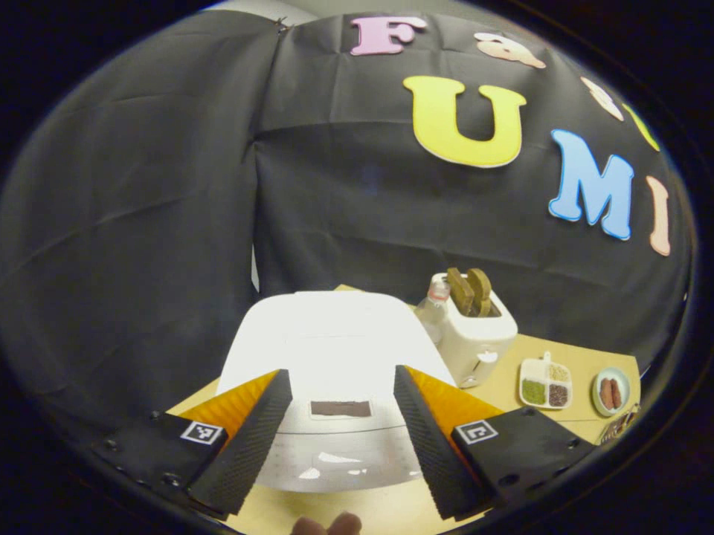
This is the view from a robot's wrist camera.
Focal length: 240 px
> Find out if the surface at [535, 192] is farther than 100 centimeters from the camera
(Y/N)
N
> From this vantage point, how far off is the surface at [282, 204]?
Around 80.9 centimeters.
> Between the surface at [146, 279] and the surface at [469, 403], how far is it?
They're about 78.1 centimeters apart.
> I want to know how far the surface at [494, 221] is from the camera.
Depth: 59.0 centimeters.
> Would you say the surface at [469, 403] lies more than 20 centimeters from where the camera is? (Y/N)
N
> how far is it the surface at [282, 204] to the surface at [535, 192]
The distance is about 84.0 centimeters.
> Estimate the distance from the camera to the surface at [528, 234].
55.7 centimeters.
